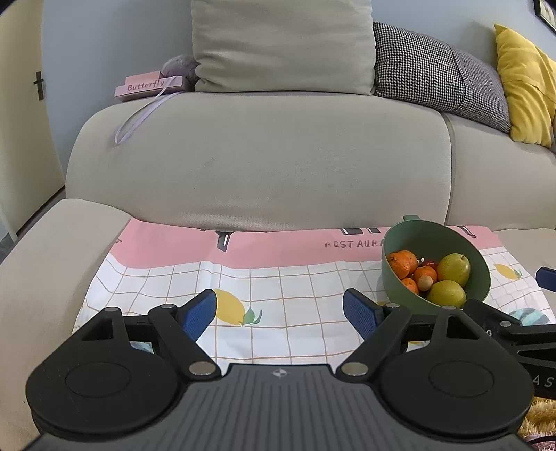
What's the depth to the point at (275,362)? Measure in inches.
11.9 in
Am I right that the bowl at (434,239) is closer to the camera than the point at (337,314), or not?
no
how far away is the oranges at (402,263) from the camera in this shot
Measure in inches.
14.5 in
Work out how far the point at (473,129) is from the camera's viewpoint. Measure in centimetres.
53.0 cm
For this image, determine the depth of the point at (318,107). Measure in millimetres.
501 mm
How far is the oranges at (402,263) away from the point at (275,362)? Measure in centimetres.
23.5 cm
